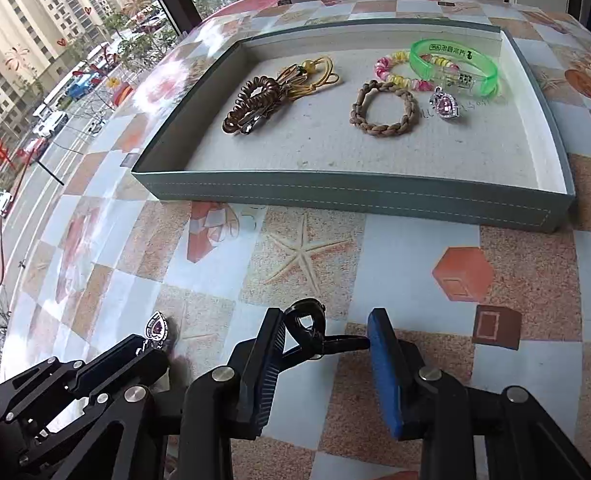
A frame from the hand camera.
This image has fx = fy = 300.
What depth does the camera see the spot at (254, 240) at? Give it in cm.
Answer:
About 18.3 centimetres from the camera.
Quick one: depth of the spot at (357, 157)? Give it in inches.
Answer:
That's 7.3 inches.
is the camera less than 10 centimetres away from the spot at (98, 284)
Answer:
no
